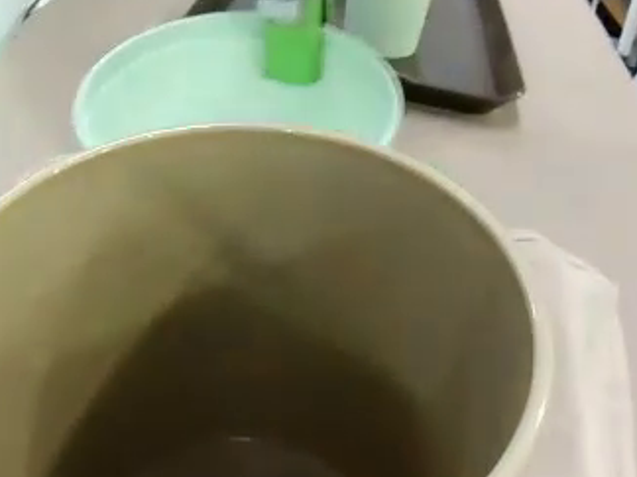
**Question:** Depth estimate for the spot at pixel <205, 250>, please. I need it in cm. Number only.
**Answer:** 13.0

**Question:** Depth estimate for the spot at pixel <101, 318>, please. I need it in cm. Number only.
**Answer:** 12.4

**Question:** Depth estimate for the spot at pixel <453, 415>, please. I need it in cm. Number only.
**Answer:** 11.4

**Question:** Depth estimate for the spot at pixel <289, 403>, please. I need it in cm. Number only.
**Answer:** 15.0

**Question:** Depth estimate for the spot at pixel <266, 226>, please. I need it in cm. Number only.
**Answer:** 12.9

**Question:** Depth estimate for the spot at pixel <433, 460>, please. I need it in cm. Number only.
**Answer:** 12.2

